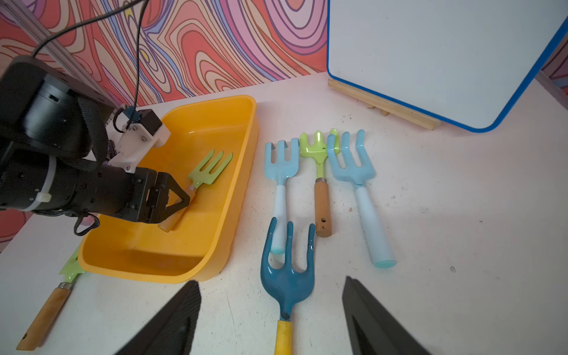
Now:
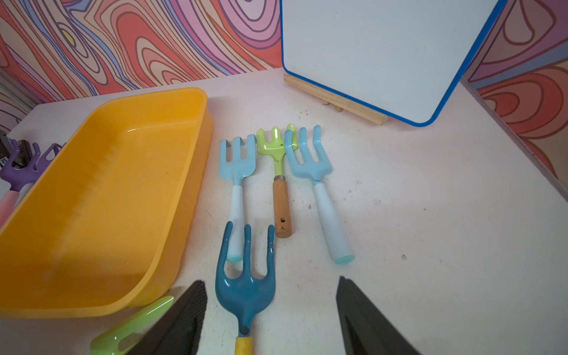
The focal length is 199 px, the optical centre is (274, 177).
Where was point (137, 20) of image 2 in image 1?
[197, 36]
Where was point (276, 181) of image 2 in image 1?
[317, 183]
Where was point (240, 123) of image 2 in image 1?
[284, 127]
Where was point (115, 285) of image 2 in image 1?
[178, 262]
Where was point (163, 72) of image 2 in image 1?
[216, 80]
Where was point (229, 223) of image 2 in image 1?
[273, 218]
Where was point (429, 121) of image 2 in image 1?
[490, 126]
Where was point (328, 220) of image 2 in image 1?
[369, 224]
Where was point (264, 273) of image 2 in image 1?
[304, 268]
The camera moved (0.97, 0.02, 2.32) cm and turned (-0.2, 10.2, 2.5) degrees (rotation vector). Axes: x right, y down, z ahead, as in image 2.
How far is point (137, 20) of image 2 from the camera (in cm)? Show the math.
Match in image 1: (197, 36)
Lens distortion: small, but non-square pixels can throw off triangulation
Depth by eye ~ 47.9 cm
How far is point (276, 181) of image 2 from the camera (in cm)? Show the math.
Match in image 1: (317, 183)
Lens distortion: small
Corrected for the turn = (317, 183) rotated by (0.2, -10.2, -2.5) degrees = (281, 181)
Parallax in x = 281 - 276 = 5 px, too small to triangulate
Depth by eye ~ 30.1 cm
